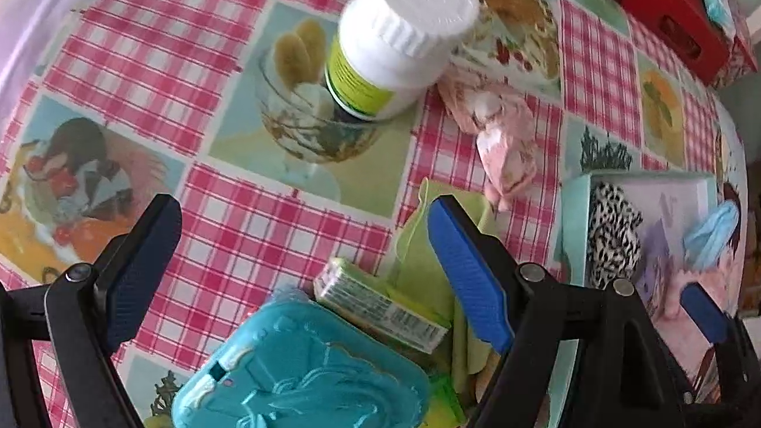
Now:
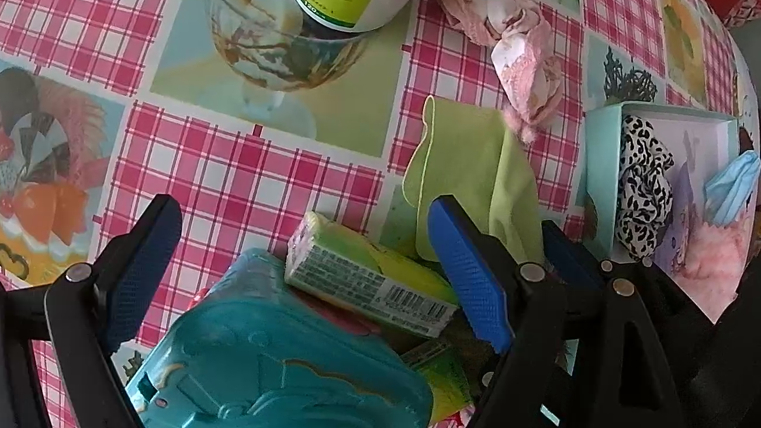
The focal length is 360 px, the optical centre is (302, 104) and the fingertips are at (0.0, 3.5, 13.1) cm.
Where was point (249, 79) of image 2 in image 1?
[289, 152]
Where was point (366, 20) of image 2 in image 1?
[384, 112]
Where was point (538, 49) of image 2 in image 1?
[511, 138]
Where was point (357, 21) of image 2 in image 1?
[378, 113]
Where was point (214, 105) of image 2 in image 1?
[261, 170]
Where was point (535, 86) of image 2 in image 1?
[508, 167]
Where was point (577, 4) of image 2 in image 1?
[558, 91]
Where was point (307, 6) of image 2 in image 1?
[340, 99]
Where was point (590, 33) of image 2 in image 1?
[569, 115]
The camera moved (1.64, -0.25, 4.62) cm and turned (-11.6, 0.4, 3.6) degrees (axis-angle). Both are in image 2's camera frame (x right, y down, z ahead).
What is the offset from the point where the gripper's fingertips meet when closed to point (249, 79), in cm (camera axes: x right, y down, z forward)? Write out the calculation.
In image 1: (289, 152)
Lens distortion: small
With the camera's turn undone = (289, 152) rotated by (11.6, -0.4, -3.6) degrees = (287, 80)
Shift in x = 287 - 249 = 38 px
Pixels from centre = 287 - 302 = -15 px
Depth = (focal length * move right - pixels from centre * move ahead) / shift = (360 * 1.64 - (-15) * 4.62) / 38 = (590.4 - (-69.3)) / 38 = 659.7 / 38 = 17.4 cm
Right of the camera = (x - centre x) * depth / focal length = (249 - 302) * 17.4 / 360 = -2.6 cm
Down from the camera = (y - centre y) * depth / focal length = (79 - 104) * 17.4 / 360 = -1.2 cm
Offset = (right, down, depth) - fingertips = (-2.6, -1.2, 17.4) - (0.0, 3.5, 13.1) = (-2.6, -4.7, 4.3) cm
Would closing now pinch that exact spot? no
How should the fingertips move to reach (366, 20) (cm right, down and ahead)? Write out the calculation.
In image 1: (384, 112)
Lens distortion: small
With the camera's turn undone = (384, 112) rotated by (11.6, -0.4, -3.6) degrees = (381, 33)
Shift in x = 381 - 366 = 15 px
Pixels from centre = 381 - 302 = 79 px
Depth = (focal length * move right - pixels from centre * move ahead) / shift = (360 * 1.64 - 79 * 4.62) / 15 = (590.4 - 364.98) / 15 = 225.42 / 15 = 15.0 cm
Right of the camera = (x - centre x) * depth / focal length = (366 - 302) * 15.0 / 360 = 2.7 cm
Down from the camera = (y - centre y) * depth / focal length = (20 - 104) * 15.0 / 360 = -3.5 cm
Offset = (right, down, depth) - fingertips = (2.7, -3.5, 15.0) - (0.0, 3.5, 13.1) = (2.7, -7.0, 1.9) cm
Would closing now pinch that exact spot? no
